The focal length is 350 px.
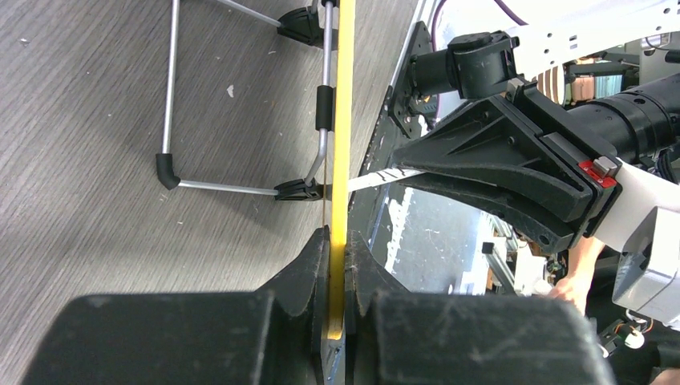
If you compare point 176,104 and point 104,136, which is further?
point 176,104

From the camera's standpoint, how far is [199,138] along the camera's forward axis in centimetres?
26.7

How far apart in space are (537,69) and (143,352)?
0.515 meters

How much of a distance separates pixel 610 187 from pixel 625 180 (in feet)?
0.034

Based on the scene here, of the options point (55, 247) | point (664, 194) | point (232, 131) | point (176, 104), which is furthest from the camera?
point (232, 131)

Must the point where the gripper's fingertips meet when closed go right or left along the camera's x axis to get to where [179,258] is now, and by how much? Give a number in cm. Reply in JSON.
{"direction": "left", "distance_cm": 11.6}

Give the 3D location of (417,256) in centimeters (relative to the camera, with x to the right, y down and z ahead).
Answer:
(12.6, 10.0, 56.2)

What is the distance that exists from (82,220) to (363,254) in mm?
191

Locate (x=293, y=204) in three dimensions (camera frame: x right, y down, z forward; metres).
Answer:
(-0.046, 0.009, 0.346)

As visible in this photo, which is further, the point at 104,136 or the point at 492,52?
the point at 492,52

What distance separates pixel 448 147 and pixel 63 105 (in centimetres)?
24.3

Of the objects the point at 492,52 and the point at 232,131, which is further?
the point at 492,52

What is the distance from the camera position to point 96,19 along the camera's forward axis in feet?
0.700

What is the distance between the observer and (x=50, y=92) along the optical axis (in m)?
0.196

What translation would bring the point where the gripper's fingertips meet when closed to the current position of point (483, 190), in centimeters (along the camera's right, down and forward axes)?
(10.1, -2.1, 8.8)

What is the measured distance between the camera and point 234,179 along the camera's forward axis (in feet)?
0.960

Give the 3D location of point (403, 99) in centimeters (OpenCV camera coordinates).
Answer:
(9.4, -14.0, 51.0)

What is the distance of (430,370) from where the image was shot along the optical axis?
1.16 inches

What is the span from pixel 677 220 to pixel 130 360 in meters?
0.221

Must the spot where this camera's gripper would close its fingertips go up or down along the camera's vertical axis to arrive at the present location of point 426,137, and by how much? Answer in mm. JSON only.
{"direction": "up", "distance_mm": 59}

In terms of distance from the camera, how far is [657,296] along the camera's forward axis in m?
0.158

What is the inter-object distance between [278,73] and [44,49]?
7.01 inches

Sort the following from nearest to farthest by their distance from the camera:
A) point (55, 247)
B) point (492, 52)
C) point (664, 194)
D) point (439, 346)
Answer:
point (439, 346)
point (664, 194)
point (55, 247)
point (492, 52)

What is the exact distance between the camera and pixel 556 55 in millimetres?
423

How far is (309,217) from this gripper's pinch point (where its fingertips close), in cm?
21.6

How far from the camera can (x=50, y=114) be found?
0.196 meters

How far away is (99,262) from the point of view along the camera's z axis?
0.703ft
